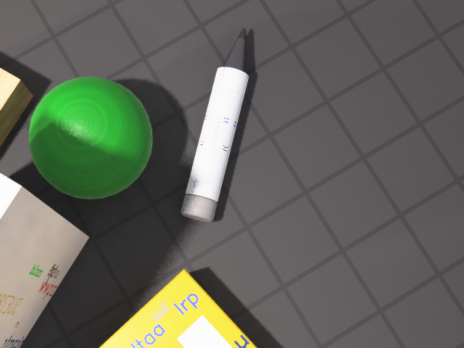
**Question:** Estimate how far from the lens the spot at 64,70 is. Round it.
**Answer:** 20 in

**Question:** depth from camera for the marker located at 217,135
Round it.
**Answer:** 19 in

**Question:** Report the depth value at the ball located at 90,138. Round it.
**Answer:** 17 in

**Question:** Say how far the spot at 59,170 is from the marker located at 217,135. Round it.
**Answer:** 4 in

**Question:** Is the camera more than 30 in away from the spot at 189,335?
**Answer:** no

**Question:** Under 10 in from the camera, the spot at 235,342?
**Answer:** no

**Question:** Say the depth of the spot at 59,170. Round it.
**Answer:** 18 in

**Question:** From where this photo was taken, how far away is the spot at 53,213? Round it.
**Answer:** 16 in

